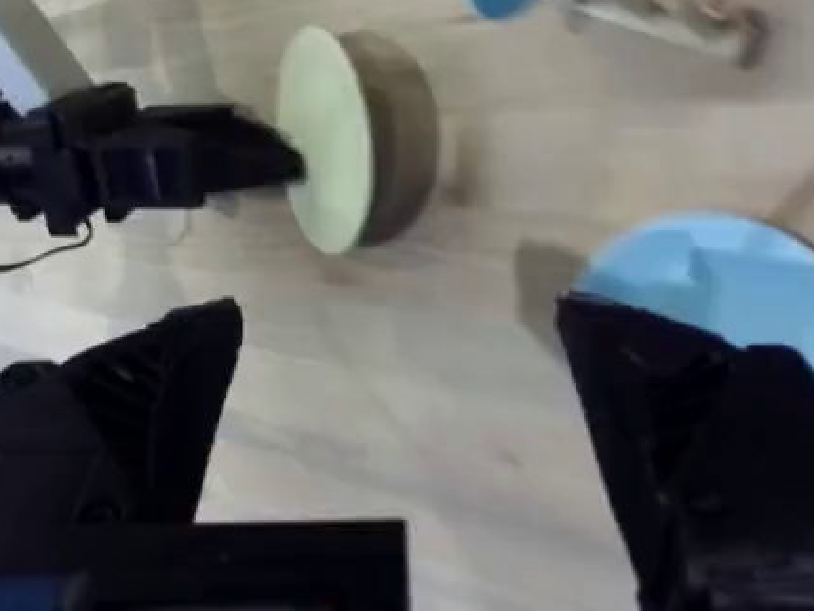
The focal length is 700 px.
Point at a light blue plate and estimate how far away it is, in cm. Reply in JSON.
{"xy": [710, 269], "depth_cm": 27.7}
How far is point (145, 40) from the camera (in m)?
0.477
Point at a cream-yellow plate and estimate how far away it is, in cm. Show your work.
Location: (324, 126)
Opposite edges: (306, 27), (347, 252)
Apparent span = sqrt((347 - 306)^2 + (252 - 27)^2) = 229 px
Actual span: about 11.7 cm
Depth = focal length * actual span / apparent span = 700 * 11.7 / 229 = 35.8 cm
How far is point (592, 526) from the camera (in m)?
0.319
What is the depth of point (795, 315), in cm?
26.0
